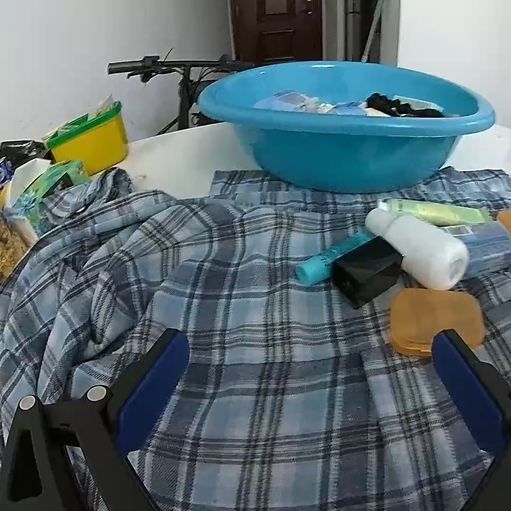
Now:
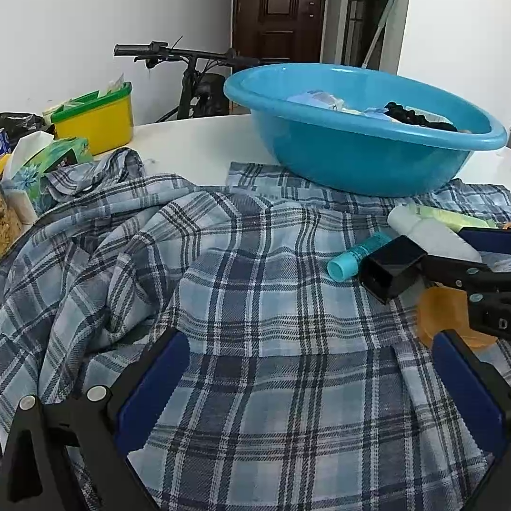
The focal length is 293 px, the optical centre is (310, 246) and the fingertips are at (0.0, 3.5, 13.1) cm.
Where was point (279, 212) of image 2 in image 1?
[252, 219]
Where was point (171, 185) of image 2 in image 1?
[153, 201]
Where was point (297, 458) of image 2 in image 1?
[255, 464]
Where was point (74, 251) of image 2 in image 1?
[65, 271]
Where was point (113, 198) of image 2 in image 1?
[101, 218]
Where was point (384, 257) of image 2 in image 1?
[355, 260]
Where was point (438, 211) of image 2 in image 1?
[422, 205]
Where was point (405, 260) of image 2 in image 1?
[377, 263]
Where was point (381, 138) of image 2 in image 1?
[350, 135]
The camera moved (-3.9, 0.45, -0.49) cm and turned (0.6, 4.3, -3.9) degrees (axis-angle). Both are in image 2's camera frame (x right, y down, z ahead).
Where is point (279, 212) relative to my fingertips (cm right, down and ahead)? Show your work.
Match in image 1: (252, 219)
Lens distortion: small
Corrected for the turn = (252, 219) rotated by (-0.6, -4.3, 3.9) degrees = (231, 217)
Shift in x = 231 - 279 = -48 px
Pixels from centre = 231 - 310 = -79 px
Depth = (focal length · move right - pixels from centre · move ahead) / shift = (293 · (-3.9) - (-79) · (-0.49)) / (-48) = (-1142.7 - 38.71) / (-48) = -1181.41 / (-48) = 24.6 cm
Right of the camera = (x - centre x) · depth / focal length = (279 - 310) · 24.6 / 293 = -2.6 cm
Down from the camera = (y - centre y) · depth / focal length = (212 - 246) · 24.6 / 293 = -2.9 cm
From the fingertips = (right, down, depth) - fingertips = (-2.6, -2.9, 24.6) - (0.0, 3.5, 13.1) = (-2.6, -6.4, 11.5) cm
Between the fingers? no
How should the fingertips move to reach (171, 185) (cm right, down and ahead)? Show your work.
Match in image 1: (153, 201)
Lens distortion: too large to triangulate
Estimated depth ≈ 24.6 cm
Right of the camera ≈ -12.9 cm
Down from the camera ≈ -5.6 cm
From the fingertips = (right, down, depth) - fingertips = (-12.9, -5.6, 24.6) - (0.0, 3.5, 13.1) = (-12.9, -9.1, 11.5) cm
Between the fingers? no
